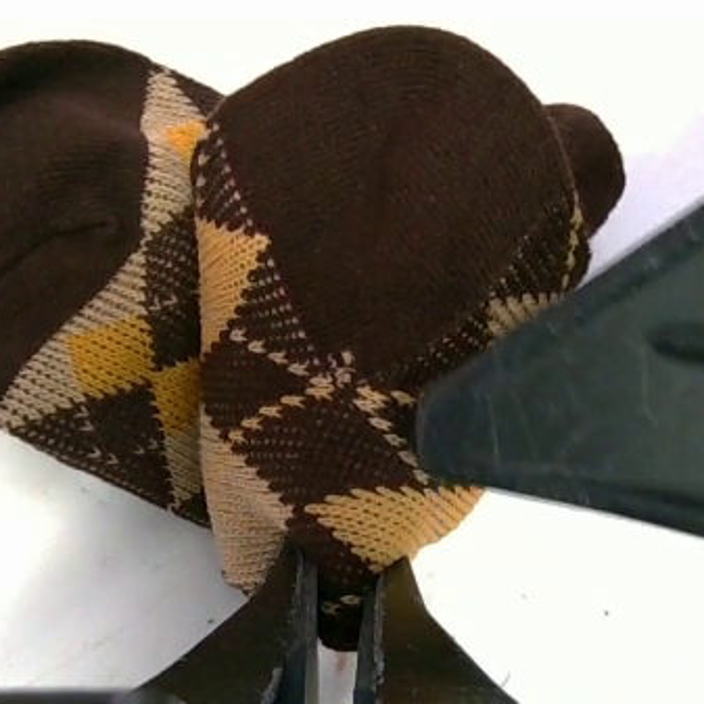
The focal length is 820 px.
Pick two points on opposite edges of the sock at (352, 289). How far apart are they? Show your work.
Actual size ~ 9.1 cm
Endpoints: (224, 565), (468, 43)
Apparent size = sqrt((468 - 224)**2 + (565 - 43)**2) = 576 px
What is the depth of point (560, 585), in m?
0.207
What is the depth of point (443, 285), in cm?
11.6
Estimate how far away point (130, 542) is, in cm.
15.8
